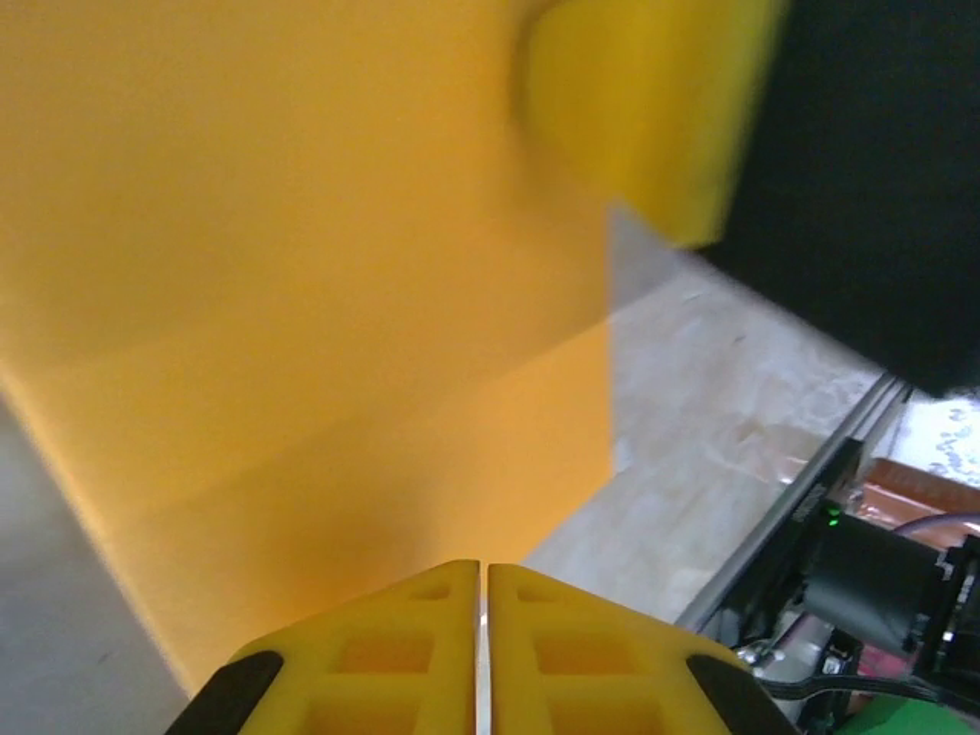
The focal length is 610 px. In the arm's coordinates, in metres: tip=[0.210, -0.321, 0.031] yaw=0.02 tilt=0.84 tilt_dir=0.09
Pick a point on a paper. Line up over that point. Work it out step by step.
Paper: pixel (307, 307)
Going straight down, the gripper lands at: (410, 544)
Error right in the picture ≈ -0.015 m
Error up in the picture ≈ 0.046 m
Picture right, in the arm's axes = (cos(yaw), sin(yaw)) = (cos(0.02), sin(0.02)) = (1.000, 0.020)
Picture up, in the arm's axes = (-sin(yaw), cos(yaw)) = (-0.020, 1.000)
Move = error right · picture right + error up · picture up = -0.015 · (1.000, 0.020) + 0.046 · (-0.020, 1.000) = (-0.016, 0.046) m
Target = tip + move = (0.210, -0.321) + (-0.016, 0.046) = (0.194, -0.275) m
Distance to move = √((-0.016)² + 0.046²) = 0.049 m
Lined up before the move (within 0.02 m)? 0.049 ≥ 0.02, so no
